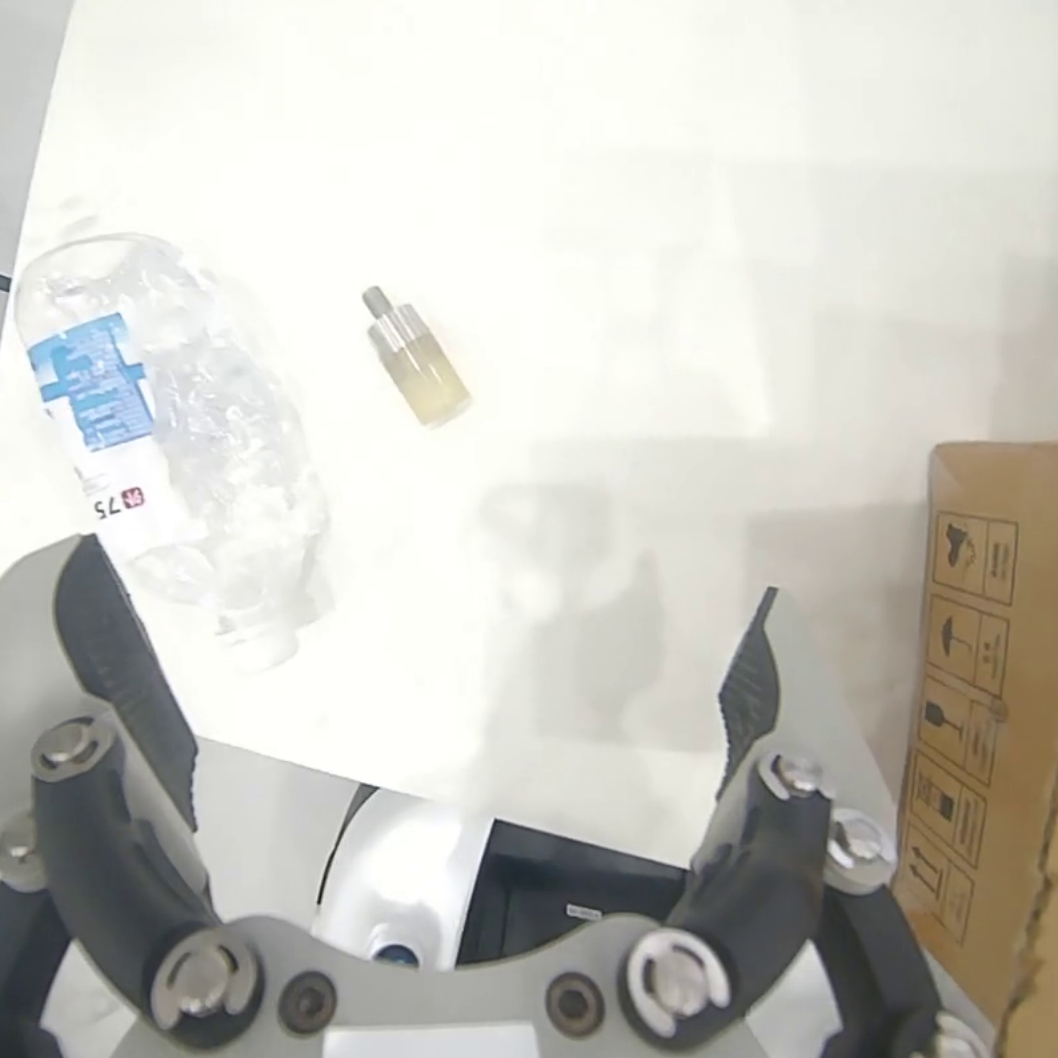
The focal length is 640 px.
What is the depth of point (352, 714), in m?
0.313
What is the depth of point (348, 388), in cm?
28.8
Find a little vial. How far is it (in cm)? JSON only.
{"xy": [419, 368], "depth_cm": 27.1}
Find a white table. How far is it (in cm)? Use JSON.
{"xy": [580, 132], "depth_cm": 26.8}
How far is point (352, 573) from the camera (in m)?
0.302
